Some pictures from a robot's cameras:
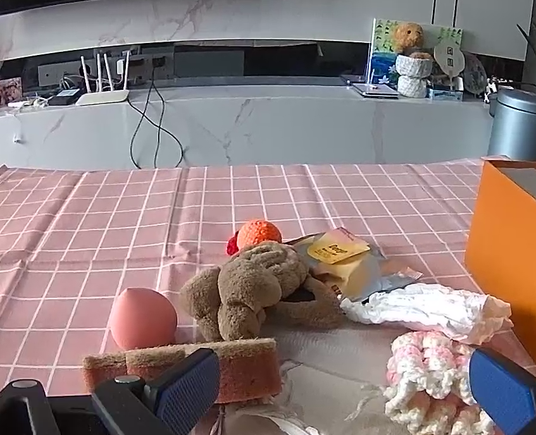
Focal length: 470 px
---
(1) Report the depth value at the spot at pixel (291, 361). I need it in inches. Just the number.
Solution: 13.2
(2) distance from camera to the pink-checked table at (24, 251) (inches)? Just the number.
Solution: 19.5
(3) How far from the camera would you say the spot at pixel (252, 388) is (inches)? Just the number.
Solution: 10.3
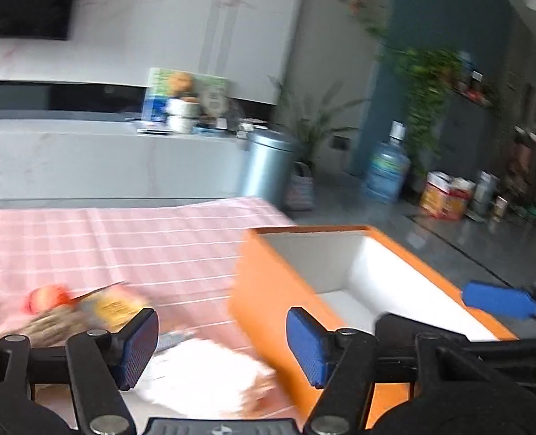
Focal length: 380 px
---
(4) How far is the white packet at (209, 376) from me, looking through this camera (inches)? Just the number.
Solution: 12.0
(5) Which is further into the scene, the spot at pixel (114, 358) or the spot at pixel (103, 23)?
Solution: spot at pixel (103, 23)
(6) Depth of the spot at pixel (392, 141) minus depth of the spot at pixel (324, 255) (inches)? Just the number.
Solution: 84.2
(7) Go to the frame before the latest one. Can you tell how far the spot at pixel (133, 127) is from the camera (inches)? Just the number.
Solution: 64.9
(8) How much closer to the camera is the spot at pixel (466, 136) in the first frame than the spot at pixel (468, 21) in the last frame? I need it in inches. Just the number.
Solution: 39.1
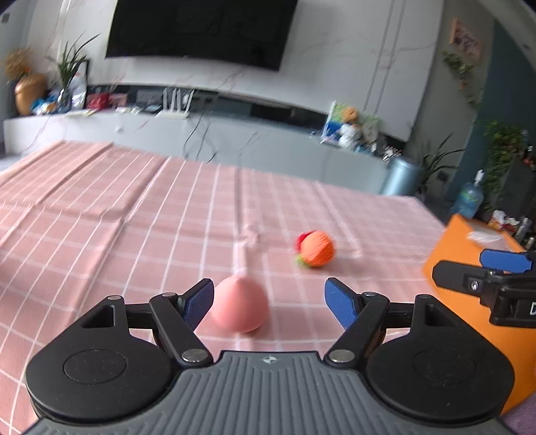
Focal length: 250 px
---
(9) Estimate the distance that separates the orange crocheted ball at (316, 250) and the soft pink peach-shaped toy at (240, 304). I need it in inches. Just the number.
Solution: 5.4
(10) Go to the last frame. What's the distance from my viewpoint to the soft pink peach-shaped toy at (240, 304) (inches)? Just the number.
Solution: 7.7
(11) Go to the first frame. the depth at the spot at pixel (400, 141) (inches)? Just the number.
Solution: 68.5
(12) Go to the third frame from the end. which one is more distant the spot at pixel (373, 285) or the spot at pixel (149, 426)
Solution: spot at pixel (373, 285)
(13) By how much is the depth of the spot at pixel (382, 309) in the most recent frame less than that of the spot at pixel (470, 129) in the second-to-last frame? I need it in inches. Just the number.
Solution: 107.9
